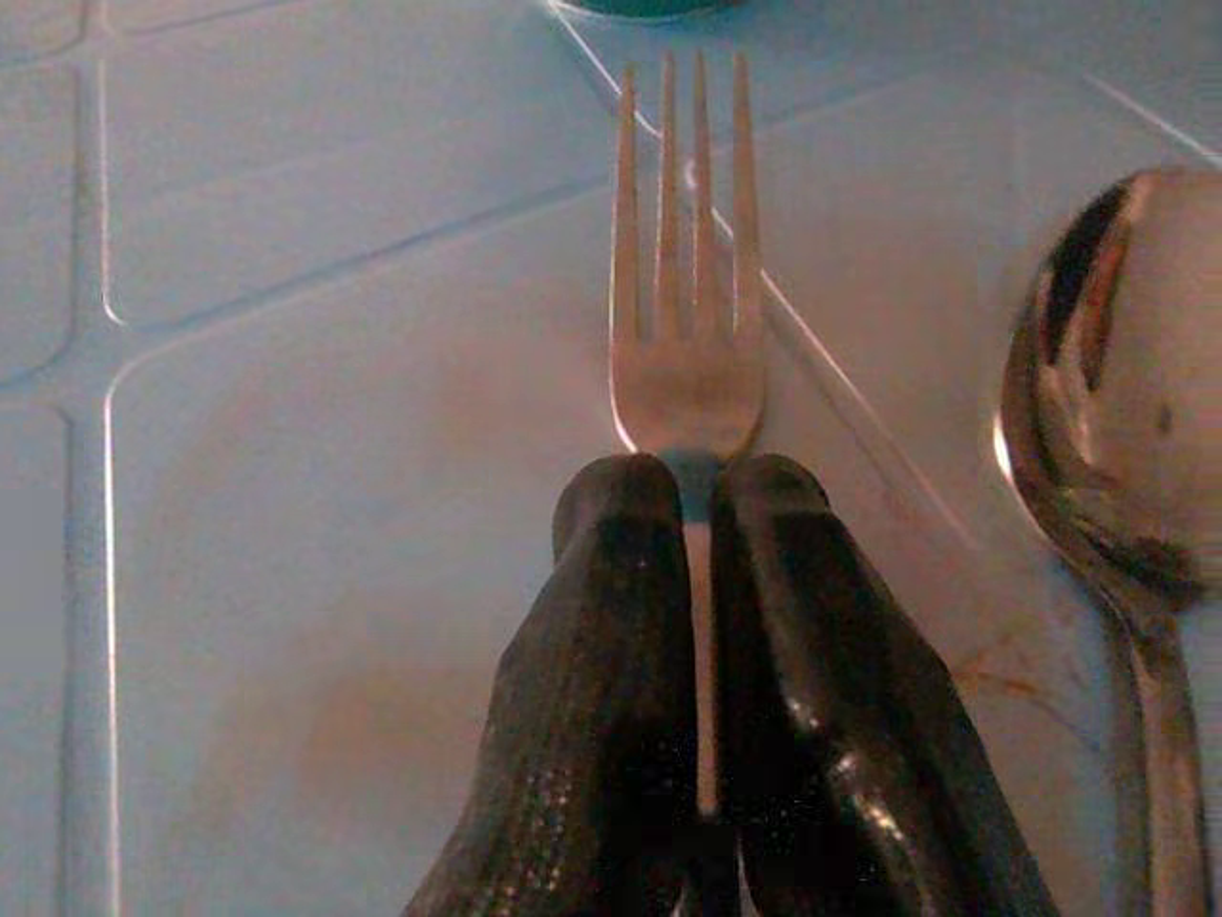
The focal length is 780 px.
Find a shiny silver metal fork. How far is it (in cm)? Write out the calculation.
Location: (690, 377)
Opposite edges: (621, 437), (751, 437)
Apparent size = 751 - 621 = 130 px
Real size ≈ 2.0 cm
Depth = focal length · real size / apparent size = 780 · 2.0 / 130 = 12.0 cm
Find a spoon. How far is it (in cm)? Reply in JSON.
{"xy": [1156, 497], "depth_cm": 10.3}
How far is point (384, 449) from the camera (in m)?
0.12
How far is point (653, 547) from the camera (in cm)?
7.4
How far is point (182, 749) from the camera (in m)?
0.09
